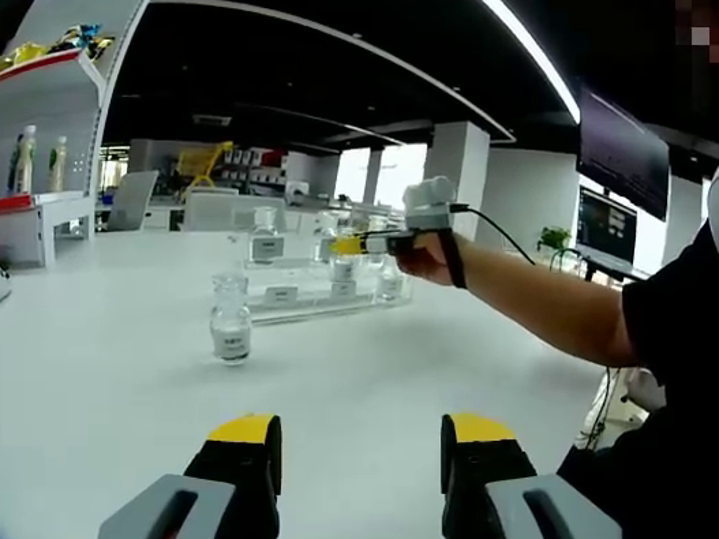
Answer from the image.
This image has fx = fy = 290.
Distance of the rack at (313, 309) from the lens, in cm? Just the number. 43.4
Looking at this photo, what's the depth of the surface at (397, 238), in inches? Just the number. 15.9
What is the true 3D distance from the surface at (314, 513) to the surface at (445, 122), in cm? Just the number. 522.2
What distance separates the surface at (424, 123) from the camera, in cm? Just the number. 460.3
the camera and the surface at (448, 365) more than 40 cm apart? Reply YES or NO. NO.
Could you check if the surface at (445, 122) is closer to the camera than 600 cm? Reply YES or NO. YES.
